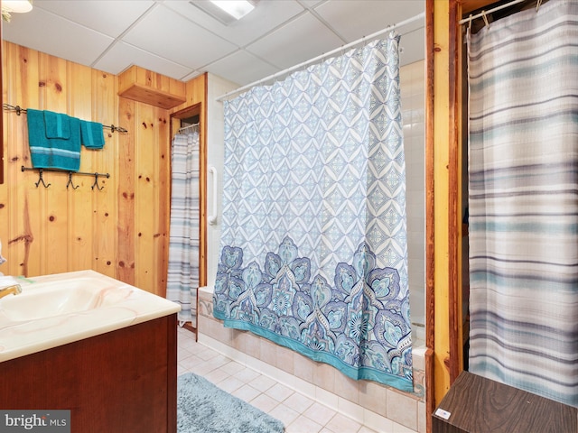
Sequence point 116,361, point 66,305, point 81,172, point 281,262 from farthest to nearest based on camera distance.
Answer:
point 81,172 → point 281,262 → point 66,305 → point 116,361

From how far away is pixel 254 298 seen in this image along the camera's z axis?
212 cm

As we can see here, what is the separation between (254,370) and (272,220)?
1.12 metres

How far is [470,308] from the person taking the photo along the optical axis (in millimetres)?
1375

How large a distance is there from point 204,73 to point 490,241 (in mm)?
2430

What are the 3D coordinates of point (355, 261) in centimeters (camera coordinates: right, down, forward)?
(36, 24, 163)

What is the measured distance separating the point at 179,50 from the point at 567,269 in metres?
2.55

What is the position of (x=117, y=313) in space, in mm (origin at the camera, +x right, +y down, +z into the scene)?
(-602, 341, 1051)

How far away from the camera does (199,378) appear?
2.08 metres

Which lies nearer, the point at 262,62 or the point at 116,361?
the point at 116,361

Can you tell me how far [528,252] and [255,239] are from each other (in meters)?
1.53

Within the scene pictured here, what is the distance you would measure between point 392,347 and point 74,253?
94.6 inches

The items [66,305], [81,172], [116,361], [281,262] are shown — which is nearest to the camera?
[116,361]

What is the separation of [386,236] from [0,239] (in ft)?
8.20

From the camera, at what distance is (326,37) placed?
1.98 m

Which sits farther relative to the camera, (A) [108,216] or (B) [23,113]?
(A) [108,216]

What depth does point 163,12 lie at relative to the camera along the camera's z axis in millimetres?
1744

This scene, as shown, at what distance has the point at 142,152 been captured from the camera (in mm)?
2770

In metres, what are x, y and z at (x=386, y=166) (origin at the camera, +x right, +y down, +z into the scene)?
(0.52, -0.26, 1.57)

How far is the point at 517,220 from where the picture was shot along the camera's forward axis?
4.10 feet

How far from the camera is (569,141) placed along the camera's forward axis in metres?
1.14

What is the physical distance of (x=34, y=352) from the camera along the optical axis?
826mm

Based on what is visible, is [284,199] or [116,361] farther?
[284,199]
